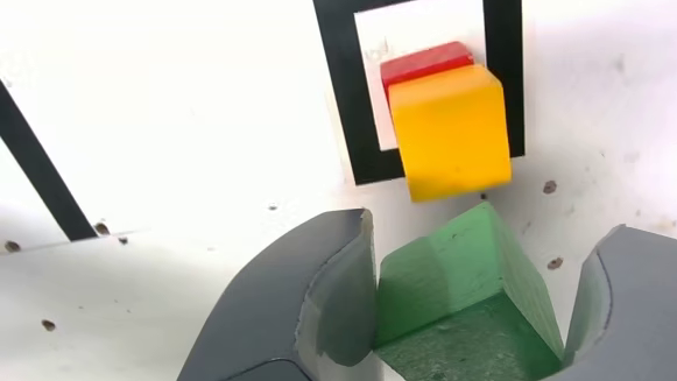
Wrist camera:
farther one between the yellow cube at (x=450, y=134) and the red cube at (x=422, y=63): The red cube.
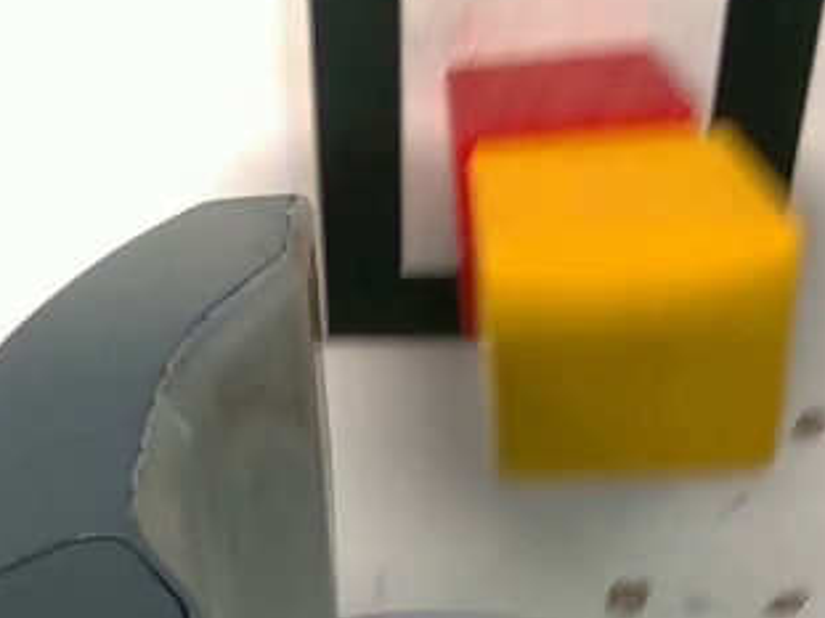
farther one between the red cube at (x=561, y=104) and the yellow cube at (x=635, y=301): The red cube.
